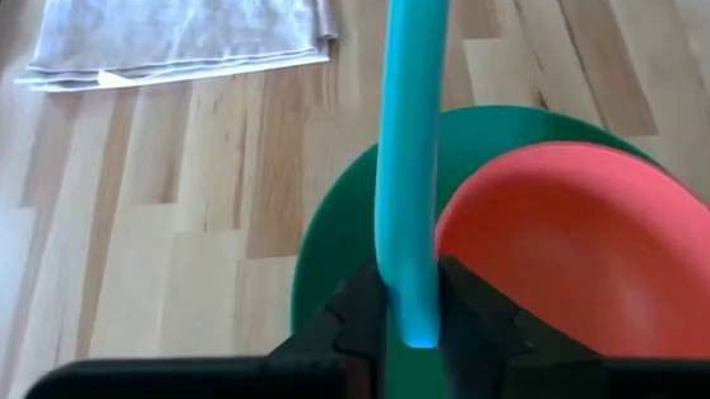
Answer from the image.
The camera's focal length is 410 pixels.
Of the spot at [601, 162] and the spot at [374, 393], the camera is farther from the spot at [601, 162].
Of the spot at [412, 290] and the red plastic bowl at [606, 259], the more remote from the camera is the red plastic bowl at [606, 259].
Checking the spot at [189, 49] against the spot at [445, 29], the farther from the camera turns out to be the spot at [189, 49].
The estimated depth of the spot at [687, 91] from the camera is 30.5 cm.
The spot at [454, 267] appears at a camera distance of 9.6 cm.
